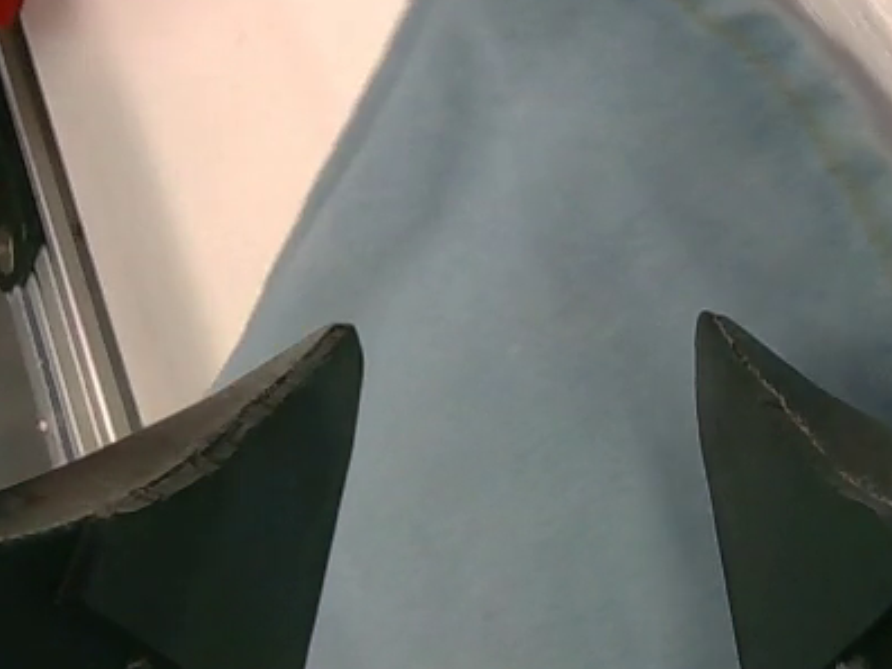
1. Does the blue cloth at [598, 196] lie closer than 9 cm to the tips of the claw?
yep
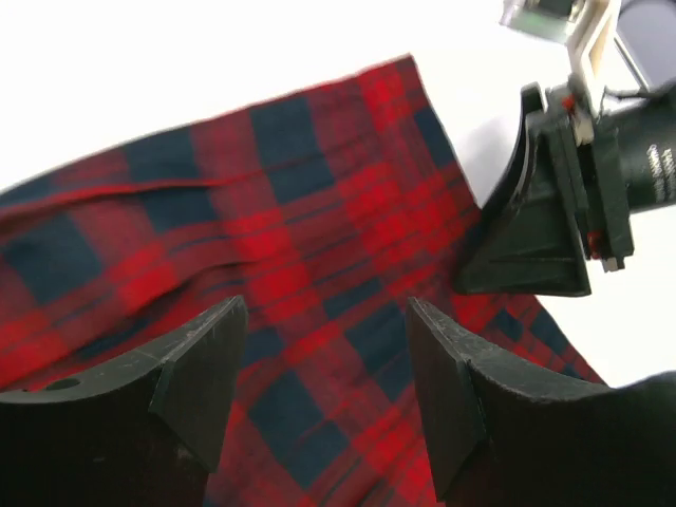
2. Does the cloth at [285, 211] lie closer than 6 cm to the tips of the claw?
nope
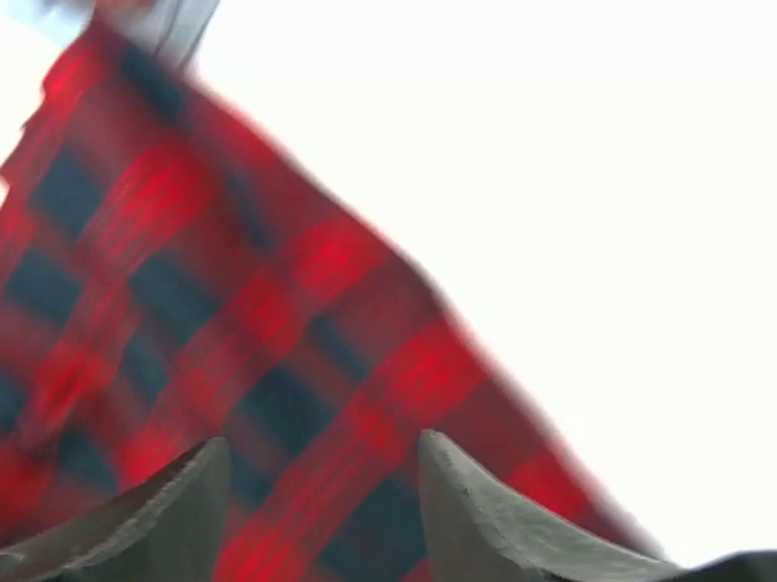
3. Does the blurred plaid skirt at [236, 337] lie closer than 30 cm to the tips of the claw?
yep
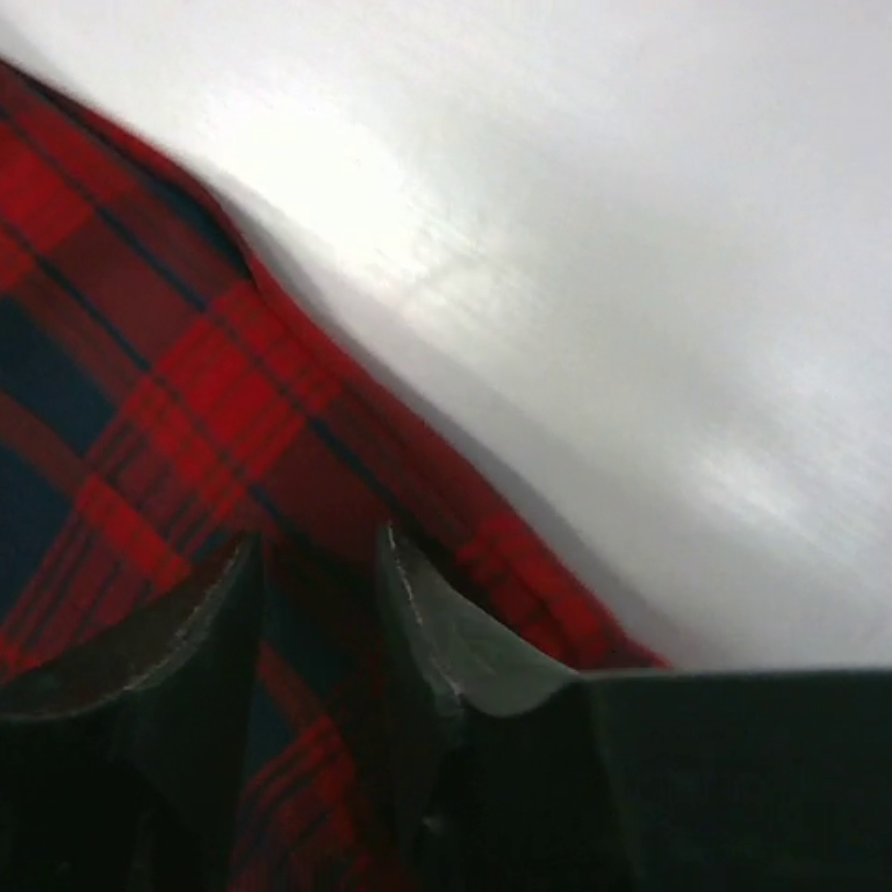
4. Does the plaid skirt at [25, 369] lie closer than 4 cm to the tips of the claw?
nope
